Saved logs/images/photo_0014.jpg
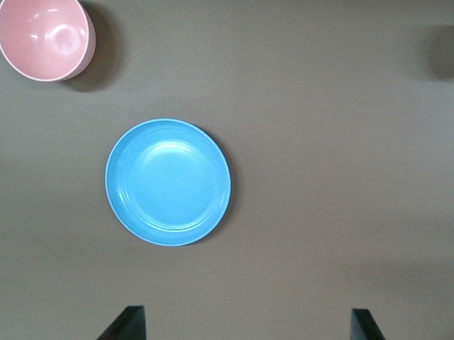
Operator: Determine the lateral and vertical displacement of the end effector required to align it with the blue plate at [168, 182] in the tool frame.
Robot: 15.5 centimetres left and 2.5 centimetres up in the tool frame.
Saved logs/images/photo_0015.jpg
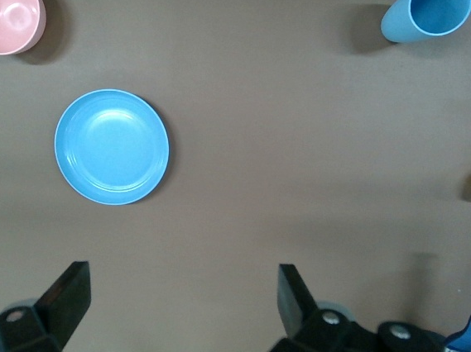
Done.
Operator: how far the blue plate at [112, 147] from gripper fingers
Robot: 43.4 centimetres.
